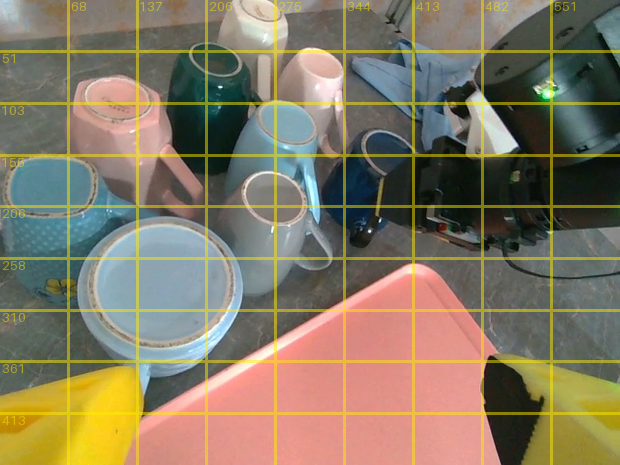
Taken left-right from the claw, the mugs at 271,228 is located 2.8 centimeters to the left.
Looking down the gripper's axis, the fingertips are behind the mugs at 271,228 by 18.1 centimeters.
